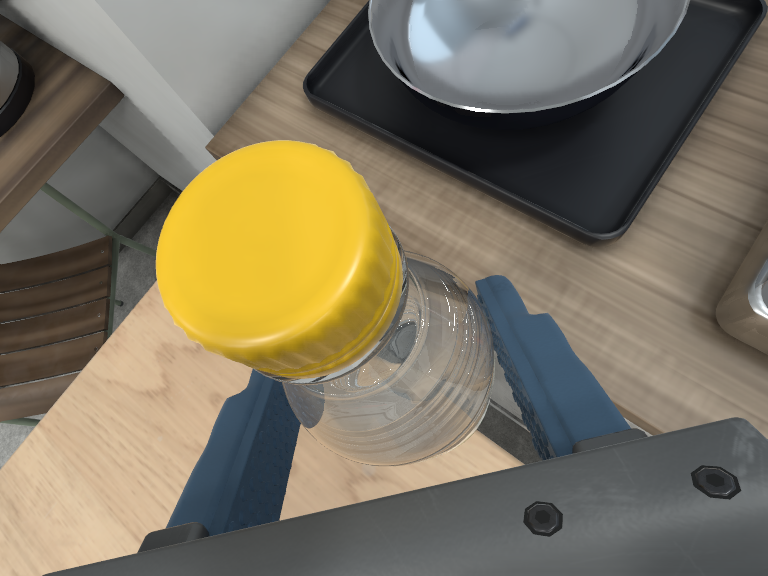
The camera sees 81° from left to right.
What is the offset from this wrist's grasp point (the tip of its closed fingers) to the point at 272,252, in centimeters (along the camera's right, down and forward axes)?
(-1.5, -1.9, -9.8)

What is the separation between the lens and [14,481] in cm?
37.8

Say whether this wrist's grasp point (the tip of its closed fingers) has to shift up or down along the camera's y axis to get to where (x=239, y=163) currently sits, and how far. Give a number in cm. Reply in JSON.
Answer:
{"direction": "up", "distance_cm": 3.2}

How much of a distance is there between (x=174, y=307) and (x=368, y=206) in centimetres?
2.7

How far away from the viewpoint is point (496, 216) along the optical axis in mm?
345

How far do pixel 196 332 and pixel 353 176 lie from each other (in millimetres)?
27

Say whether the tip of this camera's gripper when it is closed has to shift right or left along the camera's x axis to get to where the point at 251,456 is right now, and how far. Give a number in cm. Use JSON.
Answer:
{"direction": "left", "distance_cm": 3.3}

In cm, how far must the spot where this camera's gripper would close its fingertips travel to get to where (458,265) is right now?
19.5

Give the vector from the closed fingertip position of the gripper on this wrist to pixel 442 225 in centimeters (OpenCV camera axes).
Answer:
(4.4, -6.4, 19.7)

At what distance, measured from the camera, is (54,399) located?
3.005ft

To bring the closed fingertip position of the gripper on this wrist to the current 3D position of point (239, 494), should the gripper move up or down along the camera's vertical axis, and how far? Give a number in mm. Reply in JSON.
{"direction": "down", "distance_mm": 29}

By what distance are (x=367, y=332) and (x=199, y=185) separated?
0.100ft

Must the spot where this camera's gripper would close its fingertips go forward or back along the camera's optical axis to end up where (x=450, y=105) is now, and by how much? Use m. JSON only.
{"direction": "forward", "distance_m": 0.143}

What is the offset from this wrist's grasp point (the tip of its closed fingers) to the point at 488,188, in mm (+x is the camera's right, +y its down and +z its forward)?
(77, -89, 181)

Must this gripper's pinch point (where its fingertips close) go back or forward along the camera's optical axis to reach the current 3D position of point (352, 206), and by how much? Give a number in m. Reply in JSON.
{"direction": "back", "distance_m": 0.099}

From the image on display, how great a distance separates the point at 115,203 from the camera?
1.458 metres

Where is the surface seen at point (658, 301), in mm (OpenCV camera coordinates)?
(185, 9, 301)

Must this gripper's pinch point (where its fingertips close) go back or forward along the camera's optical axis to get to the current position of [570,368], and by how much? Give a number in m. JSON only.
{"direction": "back", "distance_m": 0.058}

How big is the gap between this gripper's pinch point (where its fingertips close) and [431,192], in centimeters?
23.1

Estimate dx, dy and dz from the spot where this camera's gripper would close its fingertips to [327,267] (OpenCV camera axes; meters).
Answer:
(-0.008, -0.017, -0.100)
